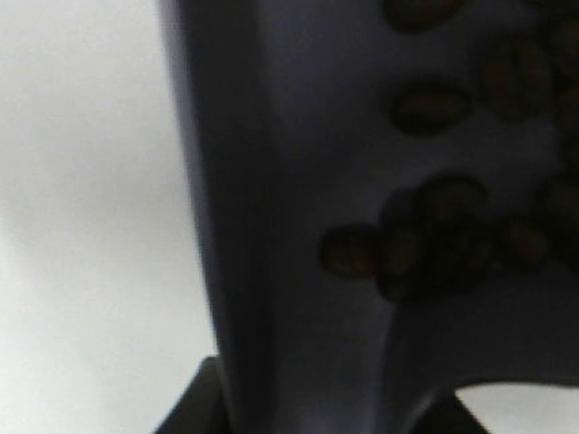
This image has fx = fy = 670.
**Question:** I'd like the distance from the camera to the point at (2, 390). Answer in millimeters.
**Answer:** Around 191 millimeters

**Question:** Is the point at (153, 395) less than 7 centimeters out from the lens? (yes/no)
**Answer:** No

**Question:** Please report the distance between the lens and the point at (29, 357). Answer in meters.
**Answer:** Around 0.181 meters

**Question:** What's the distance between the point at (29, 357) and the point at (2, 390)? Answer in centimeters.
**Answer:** Around 1.9 centimeters

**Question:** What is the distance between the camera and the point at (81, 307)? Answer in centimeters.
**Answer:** Around 16.6 centimeters

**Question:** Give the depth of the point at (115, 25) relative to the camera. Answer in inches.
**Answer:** Around 4.8 inches

